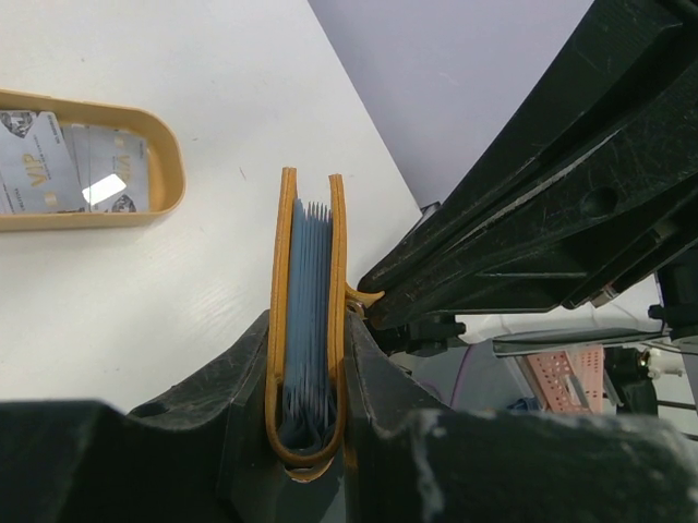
How far does the camera sit from the card holder at pixel (x=307, y=263), in m? Just the number. -> 0.120
How much farther into the scene does the point at (x=340, y=64) lie than the point at (x=22, y=95), in m? Just the number. -> 0.388
Looking at this photo, is the point at (x=1, y=240) or the point at (x=128, y=264) farther from where the picture was taken? -> point at (x=128, y=264)
Which sits further from the lens, the point at (x=203, y=203) or the point at (x=206, y=399)? -> point at (x=203, y=203)
Please give distance of the card holder at pixel (x=307, y=263) from the point at (x=206, y=399). I need it in m. Just the number. -> 0.050
What distance is the point at (x=484, y=326) from the camera at, in m? Just the number. -> 0.523
